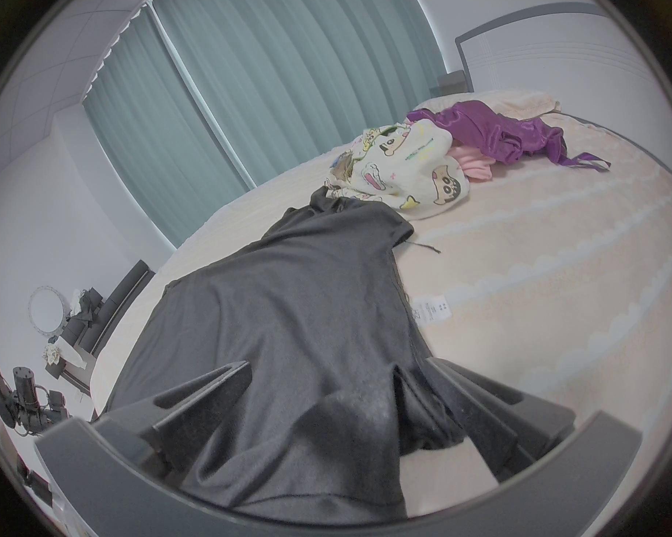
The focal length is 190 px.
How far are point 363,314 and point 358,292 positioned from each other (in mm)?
22

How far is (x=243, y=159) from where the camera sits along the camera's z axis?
138.7cm

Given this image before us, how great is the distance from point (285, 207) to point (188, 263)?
414 millimetres

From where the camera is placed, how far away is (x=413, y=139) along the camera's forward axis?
0.669 ft

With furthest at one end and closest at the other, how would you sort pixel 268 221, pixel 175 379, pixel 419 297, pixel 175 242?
pixel 175 242, pixel 268 221, pixel 175 379, pixel 419 297

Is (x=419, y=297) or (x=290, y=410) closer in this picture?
(x=290, y=410)

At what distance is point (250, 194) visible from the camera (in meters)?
1.073

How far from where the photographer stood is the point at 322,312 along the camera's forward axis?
0.164 meters

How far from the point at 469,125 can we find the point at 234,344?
1.255 feet

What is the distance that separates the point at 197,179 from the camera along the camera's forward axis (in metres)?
1.475

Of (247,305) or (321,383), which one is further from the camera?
(247,305)

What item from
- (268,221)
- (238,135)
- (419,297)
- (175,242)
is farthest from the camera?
(175,242)

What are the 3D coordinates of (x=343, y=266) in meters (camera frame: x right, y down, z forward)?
(0.007, -0.002, 0.194)

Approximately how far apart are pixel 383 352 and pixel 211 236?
2.717 ft

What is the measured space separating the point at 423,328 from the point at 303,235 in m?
0.210

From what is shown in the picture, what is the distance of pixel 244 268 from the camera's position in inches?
11.33

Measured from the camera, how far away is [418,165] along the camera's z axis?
17.2 cm

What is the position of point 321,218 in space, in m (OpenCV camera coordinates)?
(-0.019, -0.069, 0.259)

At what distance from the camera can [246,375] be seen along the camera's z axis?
84 mm

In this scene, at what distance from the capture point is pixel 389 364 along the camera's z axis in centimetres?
11.4

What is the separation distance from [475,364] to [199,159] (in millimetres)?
2121

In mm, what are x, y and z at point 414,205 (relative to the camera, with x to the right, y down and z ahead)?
(85, -69, 191)

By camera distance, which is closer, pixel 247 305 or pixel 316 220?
pixel 247 305
